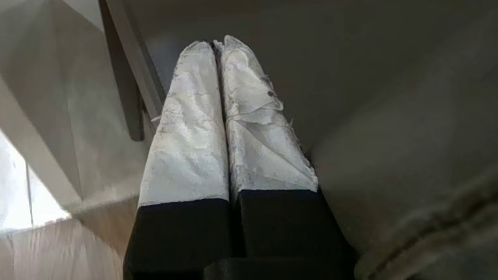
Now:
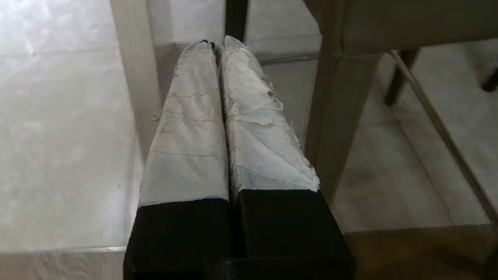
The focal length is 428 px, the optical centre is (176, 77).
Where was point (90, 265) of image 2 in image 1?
out of view
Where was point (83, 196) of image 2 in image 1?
out of view
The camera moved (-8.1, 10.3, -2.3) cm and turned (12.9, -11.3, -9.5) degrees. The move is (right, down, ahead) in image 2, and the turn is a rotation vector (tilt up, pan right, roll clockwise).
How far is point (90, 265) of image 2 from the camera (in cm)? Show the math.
In image 1: out of view, so can't triangulate
Estimated depth ≈ 76.5 cm
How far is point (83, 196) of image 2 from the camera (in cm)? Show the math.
In image 1: out of view, so can't triangulate
Estimated depth ≈ 87.4 cm
